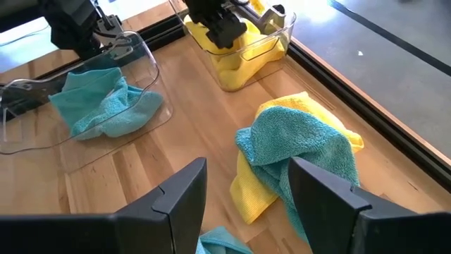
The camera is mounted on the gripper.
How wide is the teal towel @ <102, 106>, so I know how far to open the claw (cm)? 19.5 centimeters
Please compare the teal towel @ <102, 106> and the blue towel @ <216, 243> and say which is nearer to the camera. the blue towel
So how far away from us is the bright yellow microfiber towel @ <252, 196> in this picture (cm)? 32.3 centimeters
